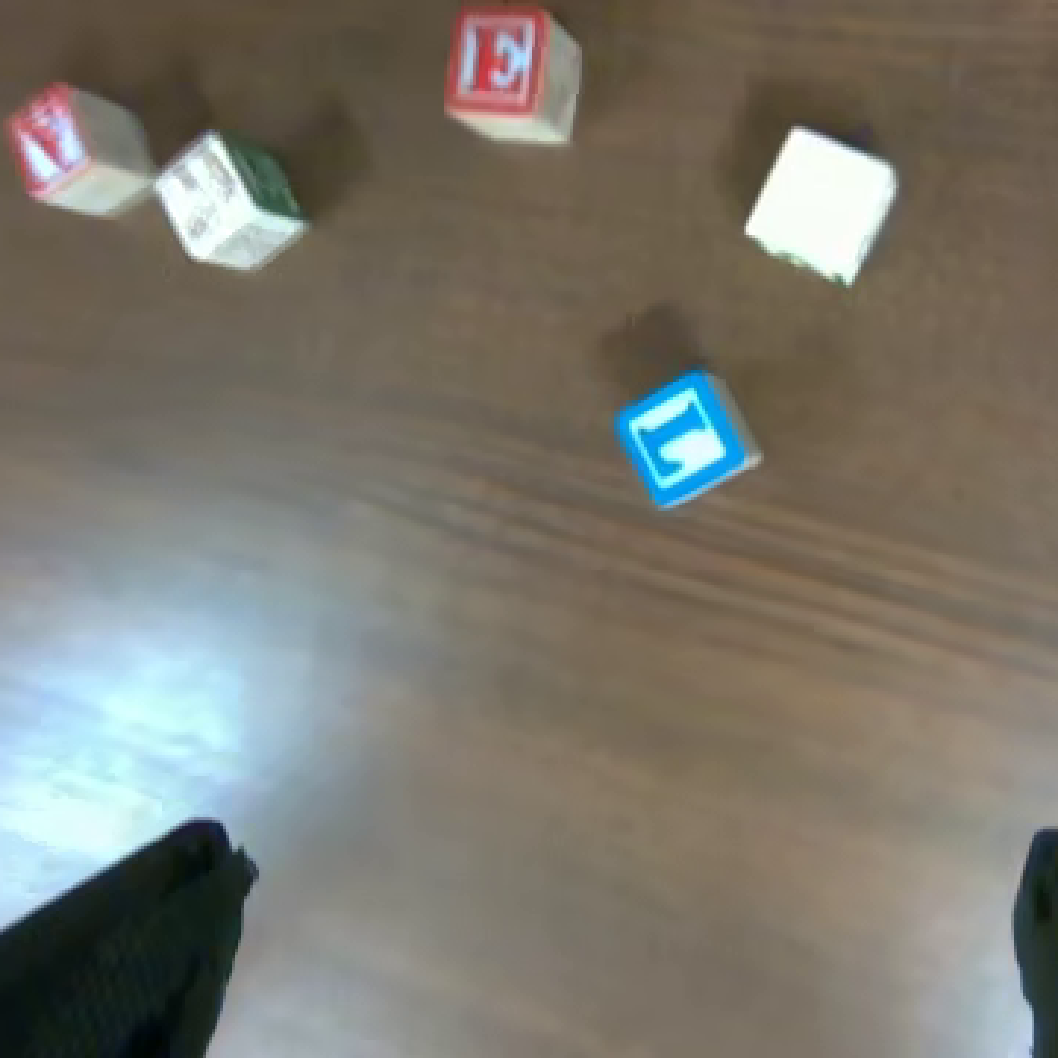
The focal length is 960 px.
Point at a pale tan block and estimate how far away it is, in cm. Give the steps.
Pixel: (227, 201)
Edge pixels: (176, 237), (281, 167)
Size in the image = sqrt((281 - 176)^2 + (237 - 167)^2) = 126 px
True size: about 4.4 cm
Distance from the camera = focal length * true size / size in the image = 960 * 4.4 / 126 = 33.5 cm
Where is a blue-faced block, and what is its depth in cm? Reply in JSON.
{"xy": [692, 442], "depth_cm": 27.4}
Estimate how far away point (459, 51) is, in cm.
28.3
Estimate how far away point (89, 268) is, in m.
0.370
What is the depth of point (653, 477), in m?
0.279
